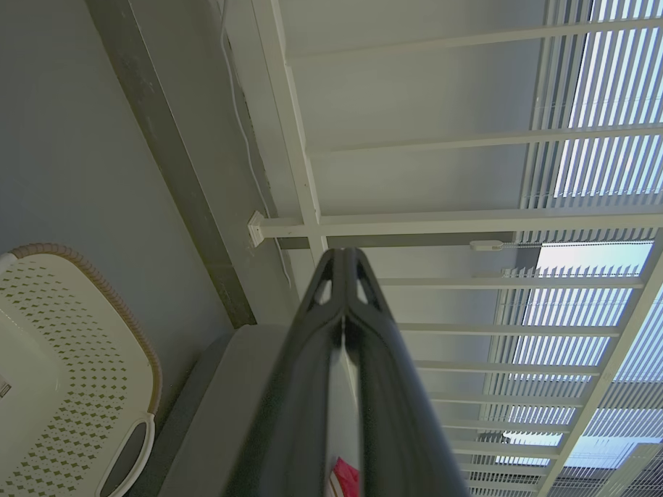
the depth at the surface at (630, 434)?
A) 150.3 centimetres B) 296.4 centimetres
Answer:
A
need distance the surface at (630, 434) to the surface at (628, 191)
A) 926.4 centimetres B) 131.1 centimetres C) 482.7 centimetres D) 251.5 centimetres
Answer:
B
Which one is more distant from the lens: the surface at (29, 63) or the surface at (532, 237)?
A) the surface at (532, 237) B) the surface at (29, 63)
Answer:
A
Could you estimate how far the surface at (628, 191) is from the camera?
A) 81.7 centimetres B) 118.8 centimetres
Answer:
A
Which one is farther, camera-wise: the surface at (140, 132) or the surface at (415, 111)?
A) the surface at (415, 111) B) the surface at (140, 132)
Answer:
A
what depth is the surface at (520, 121) at
A) 87.6 centimetres B) 43.7 centimetres
Answer:
A
